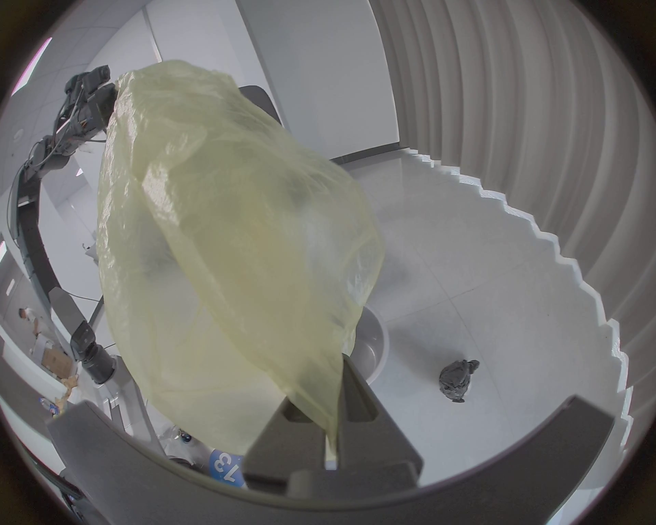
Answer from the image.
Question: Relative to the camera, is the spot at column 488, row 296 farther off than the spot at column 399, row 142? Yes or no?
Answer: no

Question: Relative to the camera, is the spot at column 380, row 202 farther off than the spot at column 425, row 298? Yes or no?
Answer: yes

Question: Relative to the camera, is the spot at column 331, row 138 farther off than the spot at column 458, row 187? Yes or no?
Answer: yes

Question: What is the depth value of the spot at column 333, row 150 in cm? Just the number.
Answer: 170.8

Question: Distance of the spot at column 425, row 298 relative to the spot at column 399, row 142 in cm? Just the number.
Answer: 192.0

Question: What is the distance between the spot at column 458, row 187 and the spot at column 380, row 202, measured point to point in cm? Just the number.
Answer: 59.4

